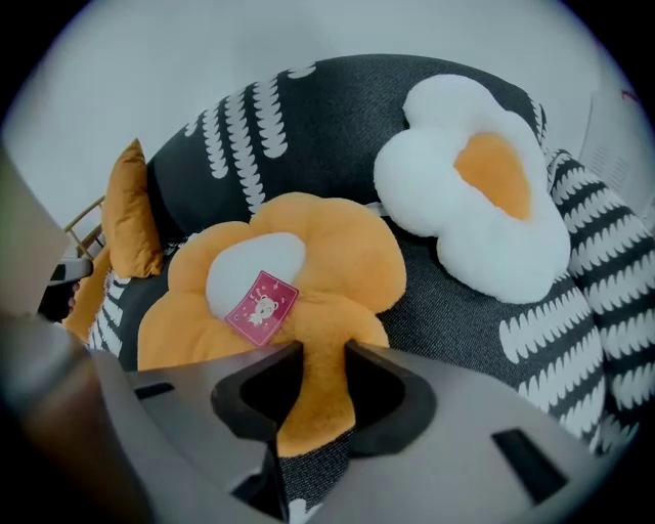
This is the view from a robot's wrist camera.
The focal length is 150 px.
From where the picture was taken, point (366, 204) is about 24.8 centimeters away.
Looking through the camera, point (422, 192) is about 14.6 centimeters away.
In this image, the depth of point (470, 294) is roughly 12.6 centimeters.
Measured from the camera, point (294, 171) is 23.2 centimeters away.
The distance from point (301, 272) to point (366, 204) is 18.4 centimeters.
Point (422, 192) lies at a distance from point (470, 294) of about 12.0 centimeters.
